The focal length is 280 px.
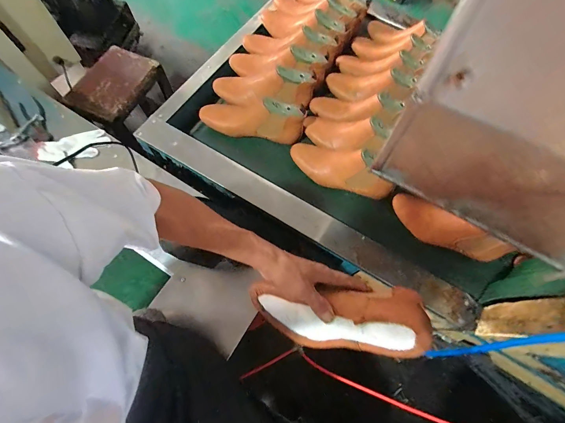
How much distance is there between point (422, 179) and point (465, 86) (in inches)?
4.70

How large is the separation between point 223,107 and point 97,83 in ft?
2.422

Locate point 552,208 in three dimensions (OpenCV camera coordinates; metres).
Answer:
(0.261, -0.003, 0.271)

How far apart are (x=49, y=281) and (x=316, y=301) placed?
31.9cm

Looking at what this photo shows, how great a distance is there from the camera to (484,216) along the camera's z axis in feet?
1.084

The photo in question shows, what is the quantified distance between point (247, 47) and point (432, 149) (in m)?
0.807

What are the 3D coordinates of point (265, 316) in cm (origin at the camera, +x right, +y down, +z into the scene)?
(-2.9, 18.4, 49.0)

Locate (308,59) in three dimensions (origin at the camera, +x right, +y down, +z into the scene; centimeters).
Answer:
(7.6, -45.4, 83.6)

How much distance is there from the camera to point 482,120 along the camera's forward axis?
0.242m

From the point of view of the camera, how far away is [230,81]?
841mm

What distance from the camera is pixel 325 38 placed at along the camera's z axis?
85.2 centimetres

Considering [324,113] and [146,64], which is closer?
[324,113]

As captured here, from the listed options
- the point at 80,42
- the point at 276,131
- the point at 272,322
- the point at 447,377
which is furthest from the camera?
the point at 80,42

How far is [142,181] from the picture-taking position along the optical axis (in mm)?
387

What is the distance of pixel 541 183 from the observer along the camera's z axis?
0.836 ft

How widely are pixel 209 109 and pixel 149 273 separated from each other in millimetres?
472

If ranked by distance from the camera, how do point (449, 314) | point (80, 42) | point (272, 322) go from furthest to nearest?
point (80, 42) > point (449, 314) > point (272, 322)

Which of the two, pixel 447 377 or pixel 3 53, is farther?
pixel 3 53

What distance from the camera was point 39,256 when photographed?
0.191 m

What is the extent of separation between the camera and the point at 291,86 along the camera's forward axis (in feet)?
2.673

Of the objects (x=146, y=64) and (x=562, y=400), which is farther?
(x=146, y=64)

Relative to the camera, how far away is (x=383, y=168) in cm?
35.6

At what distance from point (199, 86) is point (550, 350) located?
1.044 m
